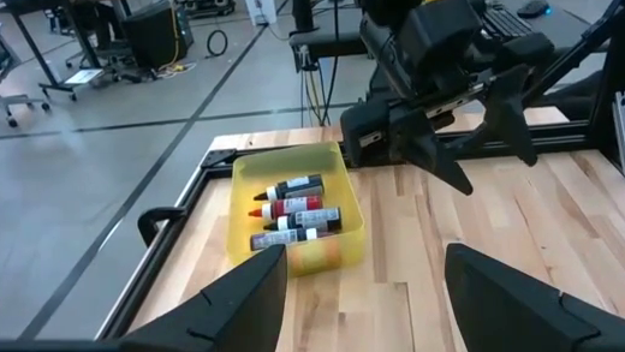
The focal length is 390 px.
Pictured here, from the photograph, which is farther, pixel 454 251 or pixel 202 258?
pixel 202 258

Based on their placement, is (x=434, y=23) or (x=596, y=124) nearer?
(x=434, y=23)

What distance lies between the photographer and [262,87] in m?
3.607

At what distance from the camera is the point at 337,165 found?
0.679 metres

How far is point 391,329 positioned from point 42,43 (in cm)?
531.0

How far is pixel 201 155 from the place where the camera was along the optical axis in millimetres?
2710

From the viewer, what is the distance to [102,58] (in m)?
4.264

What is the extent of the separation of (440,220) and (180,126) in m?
2.897

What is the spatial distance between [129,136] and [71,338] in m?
1.890

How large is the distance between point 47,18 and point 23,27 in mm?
736

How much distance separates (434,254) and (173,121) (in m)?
3.073

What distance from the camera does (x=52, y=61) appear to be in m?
4.361

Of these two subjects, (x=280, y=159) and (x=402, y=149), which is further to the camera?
(x=280, y=159)

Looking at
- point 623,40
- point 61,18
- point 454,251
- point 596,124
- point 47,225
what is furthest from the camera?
point 61,18

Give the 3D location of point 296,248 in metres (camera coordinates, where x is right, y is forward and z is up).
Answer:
(-0.020, 0.497, -0.092)

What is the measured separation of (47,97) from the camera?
414.8cm

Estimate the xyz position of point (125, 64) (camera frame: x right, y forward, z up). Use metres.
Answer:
(-1.984, 4.280, 1.188)

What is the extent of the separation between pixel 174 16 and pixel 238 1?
187.9 centimetres

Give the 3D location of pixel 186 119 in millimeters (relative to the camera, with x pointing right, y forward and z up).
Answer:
(-1021, 3259, 460)

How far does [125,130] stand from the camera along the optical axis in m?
3.249

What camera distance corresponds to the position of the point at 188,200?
2.301 ft

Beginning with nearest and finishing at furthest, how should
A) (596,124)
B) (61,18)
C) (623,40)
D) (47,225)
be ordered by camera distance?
(623,40) < (596,124) < (47,225) < (61,18)

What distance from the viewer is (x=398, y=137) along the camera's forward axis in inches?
12.31
